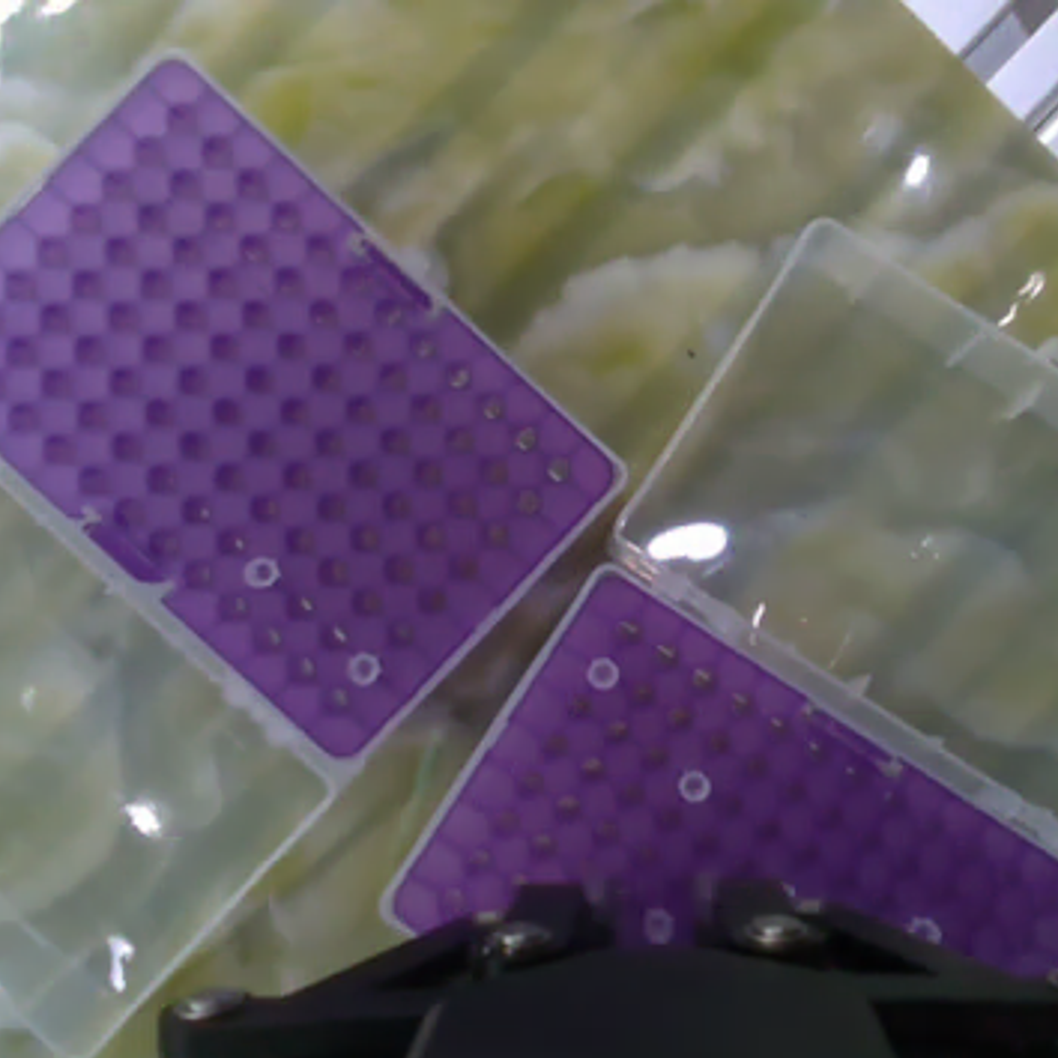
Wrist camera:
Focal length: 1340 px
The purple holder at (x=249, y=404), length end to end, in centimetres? That's around 12.1 centimetres.
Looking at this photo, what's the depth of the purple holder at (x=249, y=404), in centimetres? About 26.3 centimetres.
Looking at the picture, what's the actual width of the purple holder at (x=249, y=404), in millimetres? My estimate is 79 millimetres.
